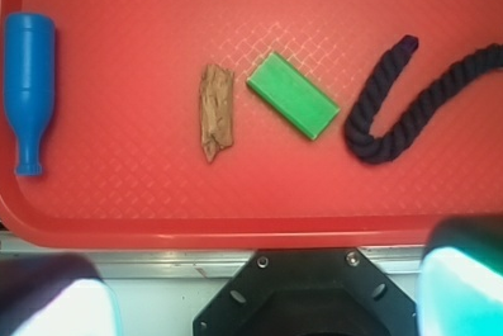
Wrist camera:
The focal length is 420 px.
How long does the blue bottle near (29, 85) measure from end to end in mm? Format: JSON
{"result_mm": 109}
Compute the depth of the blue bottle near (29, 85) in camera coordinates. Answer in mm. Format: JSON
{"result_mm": 268}
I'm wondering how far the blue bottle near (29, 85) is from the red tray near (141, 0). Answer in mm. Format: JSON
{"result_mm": 96}
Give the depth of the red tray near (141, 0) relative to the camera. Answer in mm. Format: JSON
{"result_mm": 297}
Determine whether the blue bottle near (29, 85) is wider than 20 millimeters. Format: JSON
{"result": true}
